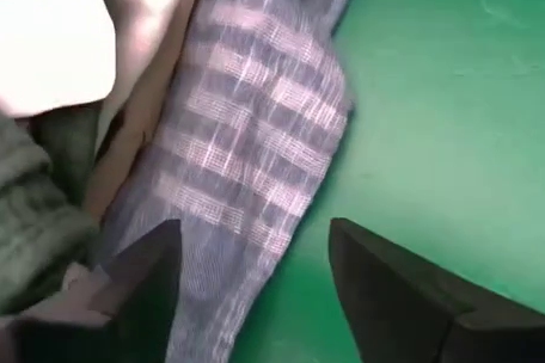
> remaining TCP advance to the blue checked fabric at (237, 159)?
5.1 cm
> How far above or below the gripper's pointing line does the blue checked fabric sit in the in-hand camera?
up by 0.6 cm
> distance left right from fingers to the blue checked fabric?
left by 0.5 cm
